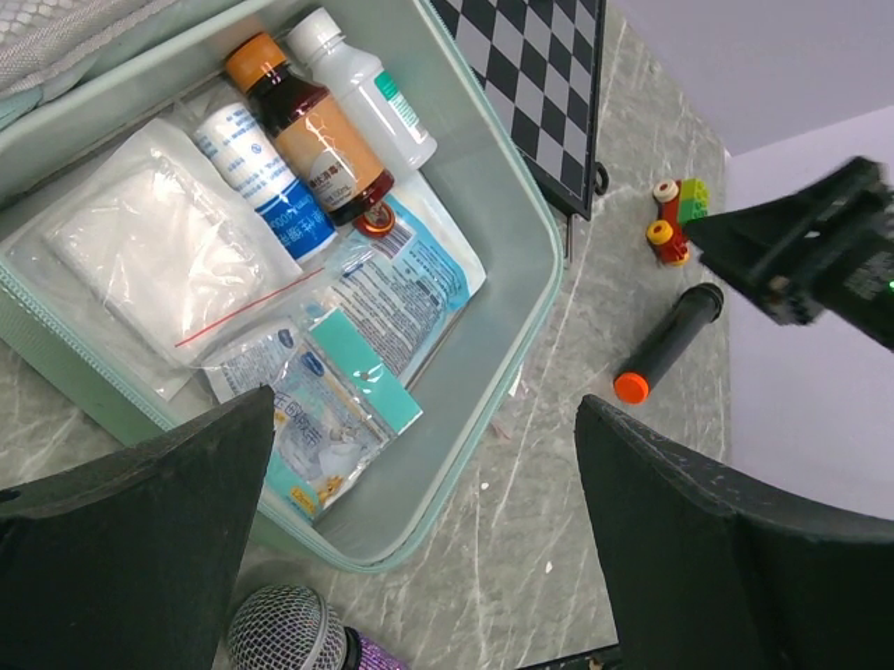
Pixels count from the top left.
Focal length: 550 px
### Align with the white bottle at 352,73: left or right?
left

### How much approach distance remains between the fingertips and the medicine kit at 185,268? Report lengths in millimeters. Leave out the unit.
103

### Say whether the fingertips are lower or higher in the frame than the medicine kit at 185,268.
lower

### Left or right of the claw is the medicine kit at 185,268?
left

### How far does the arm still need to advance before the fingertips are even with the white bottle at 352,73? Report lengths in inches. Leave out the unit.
9.0

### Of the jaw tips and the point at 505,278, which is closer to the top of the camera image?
the point at 505,278

